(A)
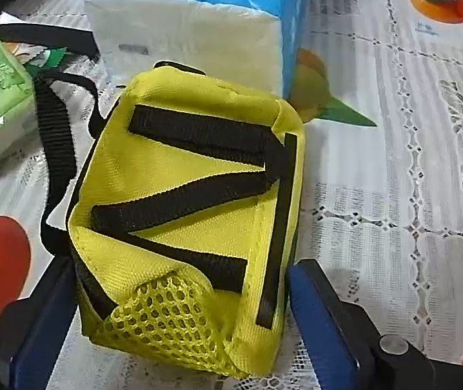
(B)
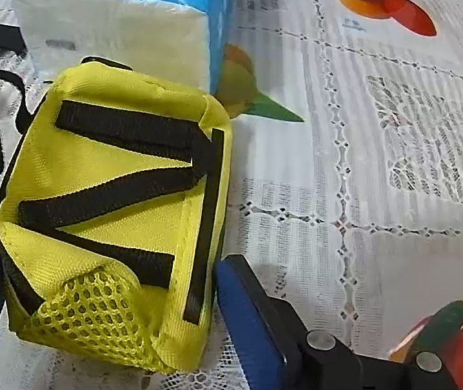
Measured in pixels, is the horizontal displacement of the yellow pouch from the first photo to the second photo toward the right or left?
Left
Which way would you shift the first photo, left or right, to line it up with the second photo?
Left
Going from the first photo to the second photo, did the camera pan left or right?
Right
